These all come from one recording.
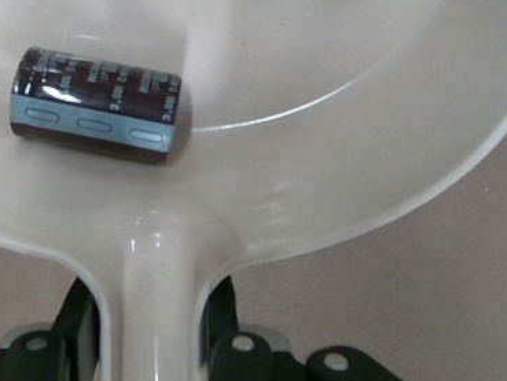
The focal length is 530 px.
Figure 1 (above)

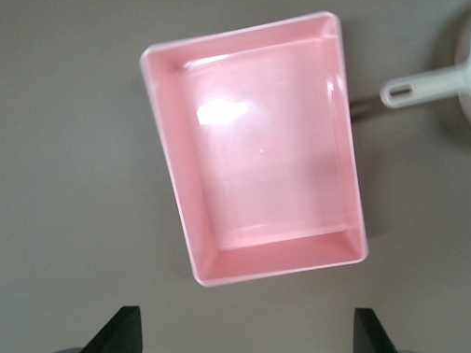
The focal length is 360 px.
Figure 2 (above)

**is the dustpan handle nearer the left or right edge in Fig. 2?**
right

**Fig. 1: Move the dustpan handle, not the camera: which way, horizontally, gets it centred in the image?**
right

